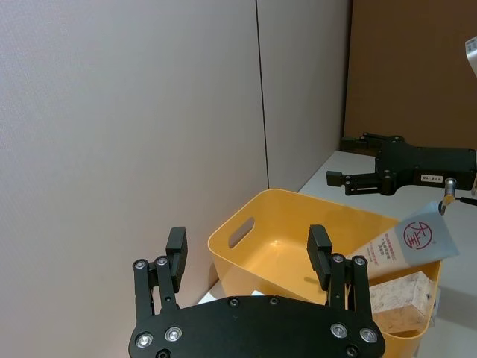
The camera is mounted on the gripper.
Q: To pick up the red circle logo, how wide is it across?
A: 38 millimeters.
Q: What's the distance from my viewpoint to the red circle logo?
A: 392 millimeters.
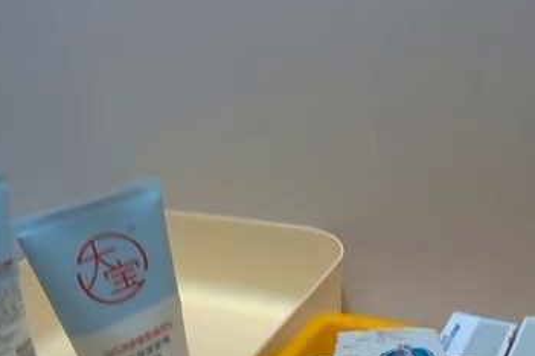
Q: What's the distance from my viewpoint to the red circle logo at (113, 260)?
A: 318 millimeters.
